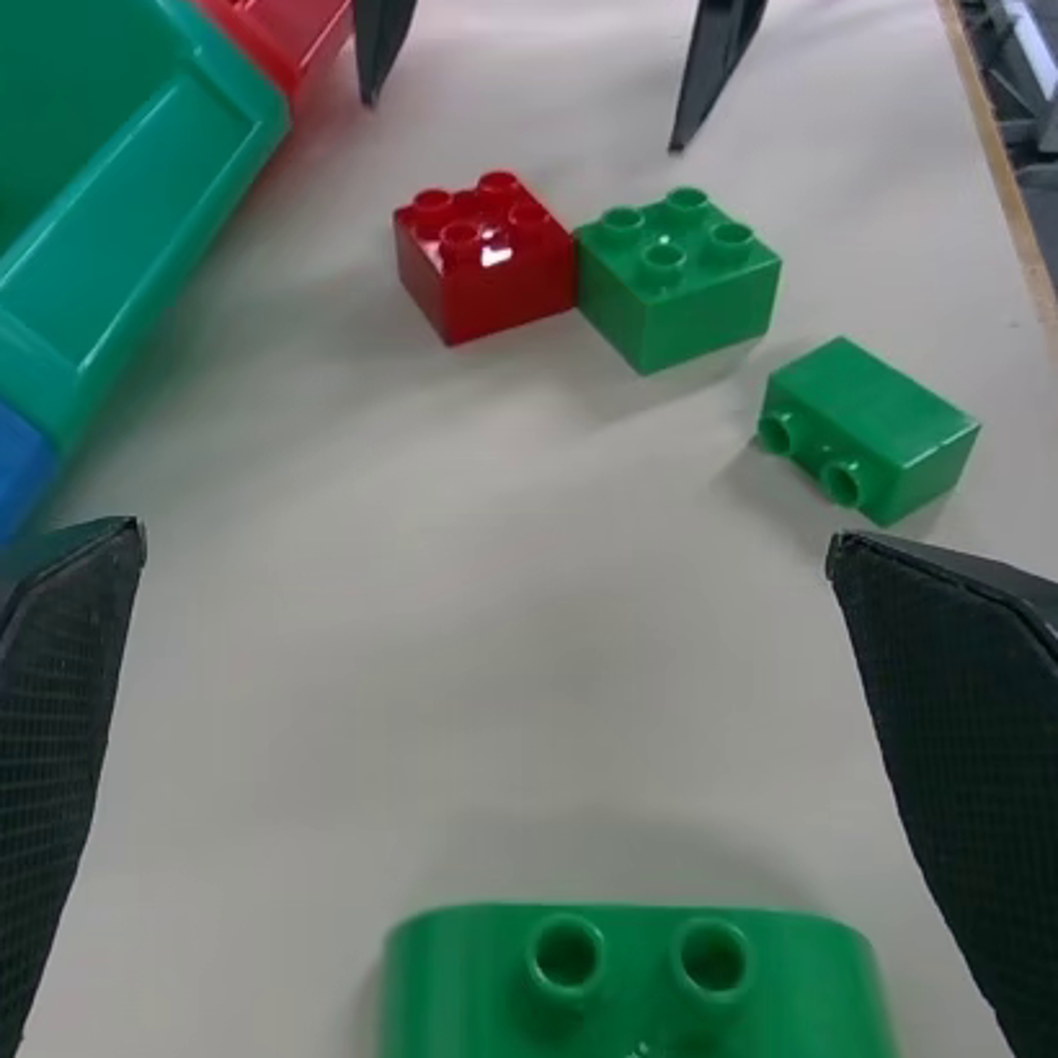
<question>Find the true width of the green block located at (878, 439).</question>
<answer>37 millimetres</answer>
